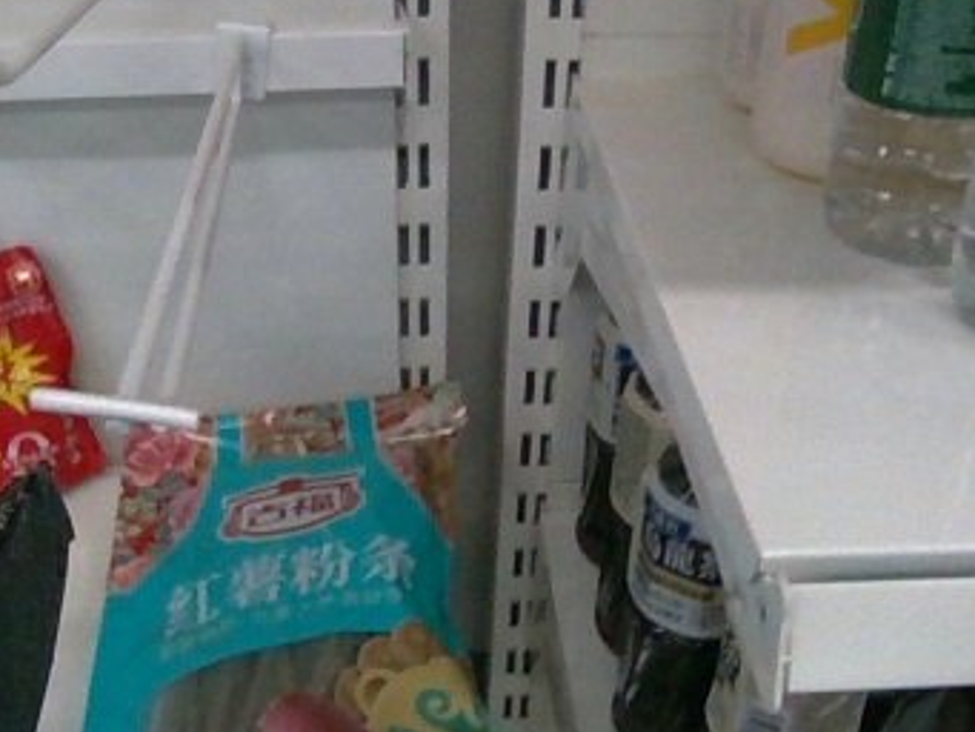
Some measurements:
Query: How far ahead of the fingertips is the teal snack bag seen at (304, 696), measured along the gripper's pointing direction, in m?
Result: Estimated 0.252 meters.
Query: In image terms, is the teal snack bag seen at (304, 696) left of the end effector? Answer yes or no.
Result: Yes
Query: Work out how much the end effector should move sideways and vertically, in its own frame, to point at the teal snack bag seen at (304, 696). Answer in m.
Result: Move the gripper 0.059 meters left and 0.333 meters down.
